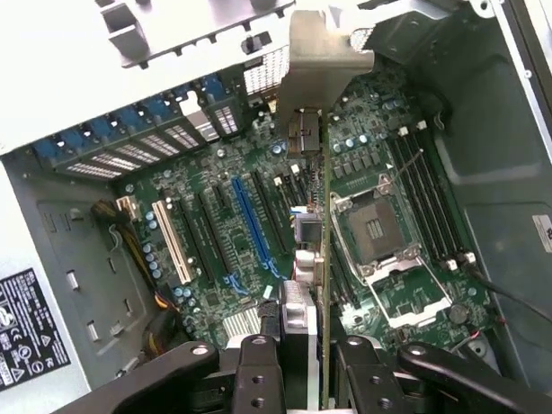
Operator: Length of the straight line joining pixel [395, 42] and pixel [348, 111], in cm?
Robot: 8.7 centimeters
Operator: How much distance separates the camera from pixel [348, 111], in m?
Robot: 0.368 meters
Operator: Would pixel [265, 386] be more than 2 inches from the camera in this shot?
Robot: Yes
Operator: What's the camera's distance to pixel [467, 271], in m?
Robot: 0.357 meters
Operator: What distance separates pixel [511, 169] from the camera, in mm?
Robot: 269 millimeters
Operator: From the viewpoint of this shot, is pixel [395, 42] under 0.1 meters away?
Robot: No
